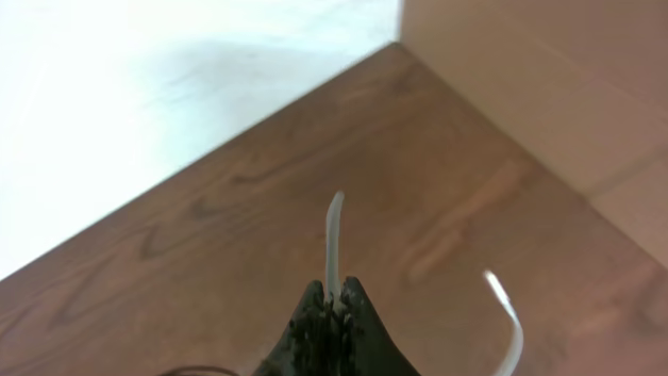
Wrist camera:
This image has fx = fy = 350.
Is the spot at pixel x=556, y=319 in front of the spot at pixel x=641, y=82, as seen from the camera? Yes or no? No
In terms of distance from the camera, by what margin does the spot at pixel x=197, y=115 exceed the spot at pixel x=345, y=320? by 42.4 cm
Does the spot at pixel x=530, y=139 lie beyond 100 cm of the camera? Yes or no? No
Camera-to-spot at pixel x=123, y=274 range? I'd say 48.5 cm.
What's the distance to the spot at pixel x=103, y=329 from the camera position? 45.4 cm, roughly.
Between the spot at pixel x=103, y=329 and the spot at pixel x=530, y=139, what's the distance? Best guess: 66.5 cm.
